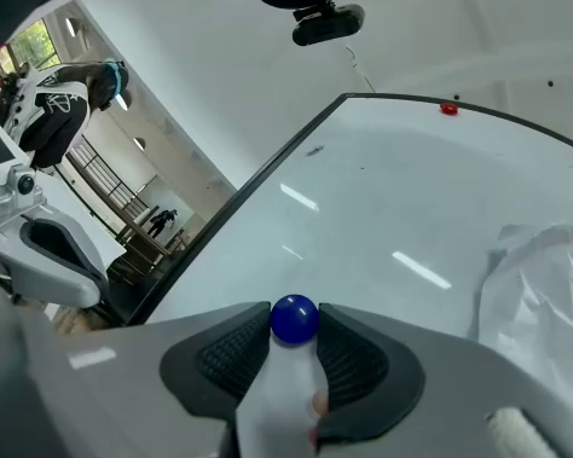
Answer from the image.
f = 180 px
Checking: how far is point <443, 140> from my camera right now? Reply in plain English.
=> 159 millimetres or so.
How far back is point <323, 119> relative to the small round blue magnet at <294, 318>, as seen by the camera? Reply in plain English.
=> Depth difference is 159 millimetres.
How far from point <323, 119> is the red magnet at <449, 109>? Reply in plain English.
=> 204 millimetres or so.
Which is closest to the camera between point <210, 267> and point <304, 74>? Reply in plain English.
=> Point <210, 267> is the nearer one.
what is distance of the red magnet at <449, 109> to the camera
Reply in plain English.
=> Somewhere near 184 millimetres.
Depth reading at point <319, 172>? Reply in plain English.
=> The depth is 189 millimetres.
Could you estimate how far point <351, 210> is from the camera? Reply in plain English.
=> Estimated at 147 millimetres.
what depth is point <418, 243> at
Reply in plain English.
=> Looks like 112 millimetres.
